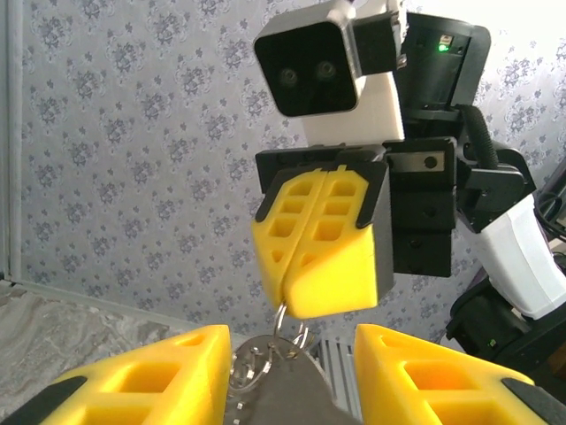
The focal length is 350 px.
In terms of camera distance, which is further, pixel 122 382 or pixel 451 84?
pixel 451 84

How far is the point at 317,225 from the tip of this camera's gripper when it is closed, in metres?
0.052

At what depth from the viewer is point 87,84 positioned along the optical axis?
0.594 metres

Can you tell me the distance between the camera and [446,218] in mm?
167

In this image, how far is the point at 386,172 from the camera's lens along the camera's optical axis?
0.475 ft

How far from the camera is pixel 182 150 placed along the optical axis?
65.0cm

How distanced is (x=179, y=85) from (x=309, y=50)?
0.516 m

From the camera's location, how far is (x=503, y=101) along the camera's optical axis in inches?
24.26

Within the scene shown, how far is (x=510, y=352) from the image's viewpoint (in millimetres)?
373

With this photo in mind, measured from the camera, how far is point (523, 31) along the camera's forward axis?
0.566 m

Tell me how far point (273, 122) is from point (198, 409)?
597 mm

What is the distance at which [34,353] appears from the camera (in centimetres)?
58.8

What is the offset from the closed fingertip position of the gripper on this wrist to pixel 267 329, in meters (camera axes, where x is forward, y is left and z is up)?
(0.753, 0.050, -0.249)

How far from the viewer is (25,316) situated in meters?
0.643

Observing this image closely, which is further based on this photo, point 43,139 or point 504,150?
point 43,139

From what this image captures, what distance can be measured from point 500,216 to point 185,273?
64.9cm

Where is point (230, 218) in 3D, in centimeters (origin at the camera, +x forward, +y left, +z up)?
(71.4, 11.7, -1.1)

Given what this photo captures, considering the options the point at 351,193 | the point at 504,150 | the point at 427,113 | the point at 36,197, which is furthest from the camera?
the point at 36,197

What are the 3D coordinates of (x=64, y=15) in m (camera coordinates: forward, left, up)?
(0.548, 0.356, 0.315)

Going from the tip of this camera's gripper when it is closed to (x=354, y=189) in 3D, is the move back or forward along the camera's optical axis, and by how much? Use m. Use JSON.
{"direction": "forward", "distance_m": 0.050}

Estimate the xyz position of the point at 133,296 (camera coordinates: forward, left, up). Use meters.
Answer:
(0.798, 0.354, -0.192)

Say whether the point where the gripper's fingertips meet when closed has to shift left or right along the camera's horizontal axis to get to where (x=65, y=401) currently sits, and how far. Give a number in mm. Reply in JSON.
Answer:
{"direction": "left", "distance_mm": 38}

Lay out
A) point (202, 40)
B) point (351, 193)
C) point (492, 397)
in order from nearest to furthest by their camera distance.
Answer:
point (492, 397)
point (351, 193)
point (202, 40)

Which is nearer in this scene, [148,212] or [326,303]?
[326,303]

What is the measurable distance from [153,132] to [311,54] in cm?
55.6

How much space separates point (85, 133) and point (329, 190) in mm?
636

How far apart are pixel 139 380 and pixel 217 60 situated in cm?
59.3
